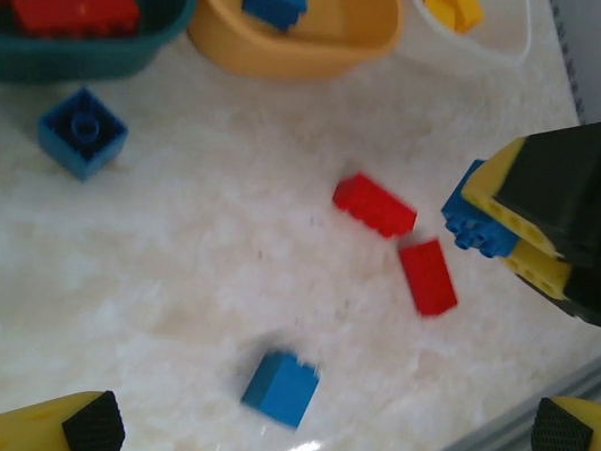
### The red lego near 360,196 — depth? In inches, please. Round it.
13

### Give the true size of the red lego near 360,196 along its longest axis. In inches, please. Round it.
3

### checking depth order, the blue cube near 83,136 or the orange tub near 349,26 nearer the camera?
blue cube

